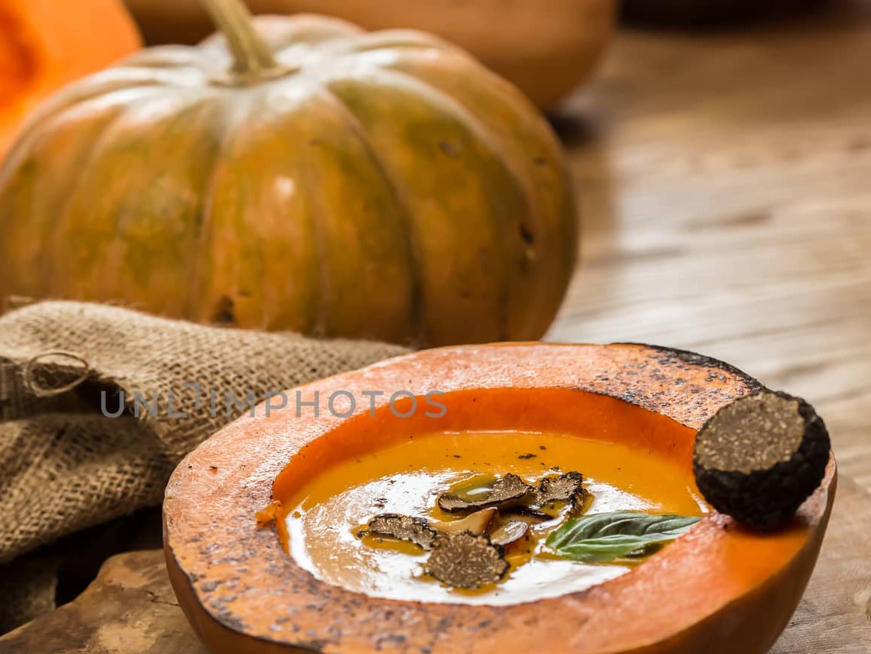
The span of the green basil leaf along its longest direction is 4.8 centimeters.
The distance between the lens and the halved pumpkin @ (x=462, y=646) is 55.5 centimeters.
The range from the camera to the green basil leaf is 60.0 centimeters.
